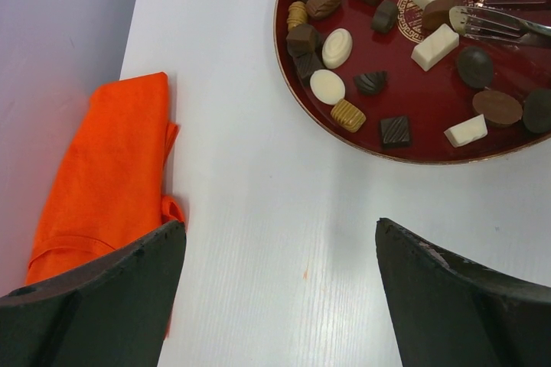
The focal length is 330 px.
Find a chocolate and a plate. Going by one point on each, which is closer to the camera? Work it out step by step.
Chocolate: pixel (549, 106), depth ~ 24.6 cm
Plate: pixel (428, 95), depth ~ 29.3 cm
Comparison: 24.6 < 29.3
Closer: chocolate
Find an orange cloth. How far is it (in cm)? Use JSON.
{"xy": [108, 206], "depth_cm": 37.5}
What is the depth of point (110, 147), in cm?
39.0
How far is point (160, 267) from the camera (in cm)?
11.6
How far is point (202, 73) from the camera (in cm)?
38.5
